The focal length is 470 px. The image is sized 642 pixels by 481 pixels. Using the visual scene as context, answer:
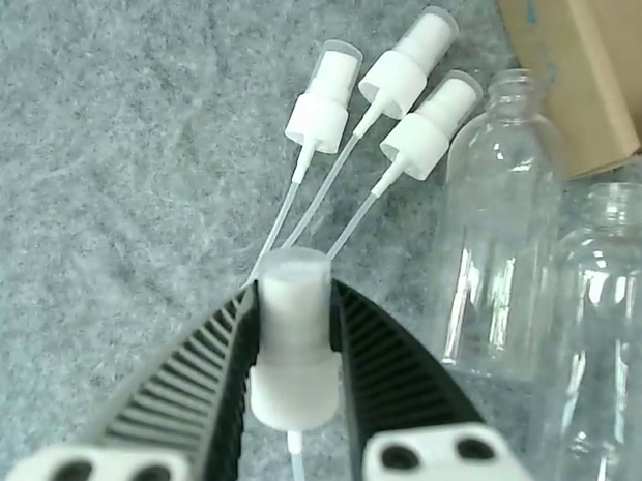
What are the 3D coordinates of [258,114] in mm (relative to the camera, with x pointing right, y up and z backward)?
(-27, 55, -204)

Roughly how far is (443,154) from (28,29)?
7.97 inches

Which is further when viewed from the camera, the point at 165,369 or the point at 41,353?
the point at 41,353

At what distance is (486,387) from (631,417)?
55mm

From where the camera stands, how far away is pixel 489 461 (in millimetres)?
73

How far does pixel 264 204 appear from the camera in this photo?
20.0cm

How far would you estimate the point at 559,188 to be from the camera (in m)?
0.185

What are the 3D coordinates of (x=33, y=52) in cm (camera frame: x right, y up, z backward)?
(-13.5, 8.9, -22.1)

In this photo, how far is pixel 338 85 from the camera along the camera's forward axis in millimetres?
189

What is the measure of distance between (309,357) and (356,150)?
10.0cm

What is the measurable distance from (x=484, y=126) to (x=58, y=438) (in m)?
0.230

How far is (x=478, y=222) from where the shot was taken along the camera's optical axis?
188 millimetres

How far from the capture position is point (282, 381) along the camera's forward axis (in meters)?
0.128

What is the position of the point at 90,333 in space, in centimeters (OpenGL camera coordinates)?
(-10.3, -4.2, -20.9)

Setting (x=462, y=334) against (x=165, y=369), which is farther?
(x=462, y=334)

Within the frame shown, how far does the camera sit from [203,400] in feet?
0.293

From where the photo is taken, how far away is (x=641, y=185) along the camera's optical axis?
181 mm

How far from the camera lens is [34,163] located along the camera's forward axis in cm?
21.8

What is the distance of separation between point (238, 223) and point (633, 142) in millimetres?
144

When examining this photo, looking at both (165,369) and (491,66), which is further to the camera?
(491,66)

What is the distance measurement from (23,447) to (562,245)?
25.1 cm
